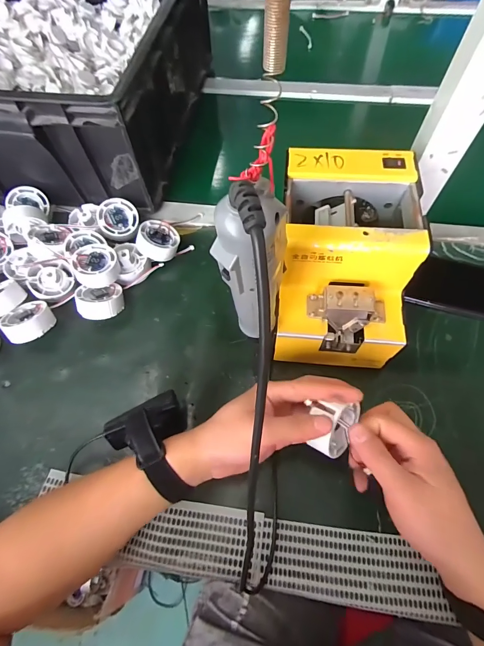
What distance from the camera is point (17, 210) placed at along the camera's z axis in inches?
17.76

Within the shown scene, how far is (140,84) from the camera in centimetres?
39.7

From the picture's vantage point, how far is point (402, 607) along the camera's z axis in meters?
0.27

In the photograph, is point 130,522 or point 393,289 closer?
point 130,522

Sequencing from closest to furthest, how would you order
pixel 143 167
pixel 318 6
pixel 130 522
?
pixel 130 522, pixel 143 167, pixel 318 6

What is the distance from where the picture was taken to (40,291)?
0.42 m

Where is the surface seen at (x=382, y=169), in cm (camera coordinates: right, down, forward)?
(13.4, -14.7, 31.8)

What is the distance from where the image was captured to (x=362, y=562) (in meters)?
0.30

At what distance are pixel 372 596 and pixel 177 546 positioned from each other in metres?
0.17

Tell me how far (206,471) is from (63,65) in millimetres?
650

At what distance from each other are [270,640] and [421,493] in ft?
1.00

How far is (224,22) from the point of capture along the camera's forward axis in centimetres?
87.2

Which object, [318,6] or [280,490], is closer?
[280,490]

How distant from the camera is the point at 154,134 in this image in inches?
18.58

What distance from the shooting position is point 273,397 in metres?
0.29

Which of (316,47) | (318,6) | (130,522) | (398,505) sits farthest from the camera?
(316,47)

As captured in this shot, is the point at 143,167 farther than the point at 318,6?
No

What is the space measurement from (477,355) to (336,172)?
0.27 metres

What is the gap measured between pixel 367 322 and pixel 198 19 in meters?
0.63

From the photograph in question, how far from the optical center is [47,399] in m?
0.39

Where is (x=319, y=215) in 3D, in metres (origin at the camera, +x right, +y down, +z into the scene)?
(0.079, -0.108, 0.337)

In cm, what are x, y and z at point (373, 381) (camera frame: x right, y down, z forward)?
(14.9, 6.7, 37.8)

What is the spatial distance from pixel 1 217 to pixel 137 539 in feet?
1.47
